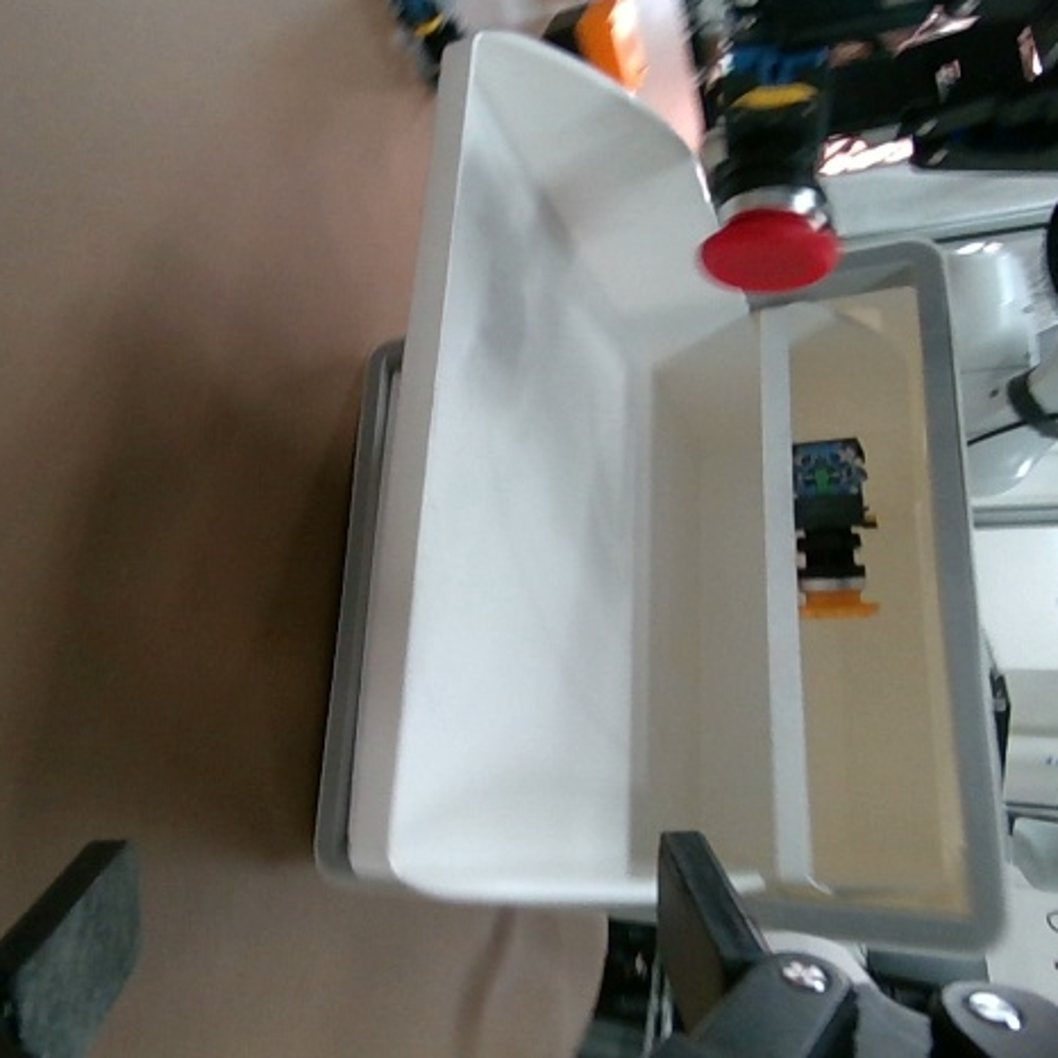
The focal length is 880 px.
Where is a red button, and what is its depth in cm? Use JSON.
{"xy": [766, 250], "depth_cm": 28.3}
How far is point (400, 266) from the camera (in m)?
0.53
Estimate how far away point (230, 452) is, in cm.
38.8
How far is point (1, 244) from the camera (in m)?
0.29
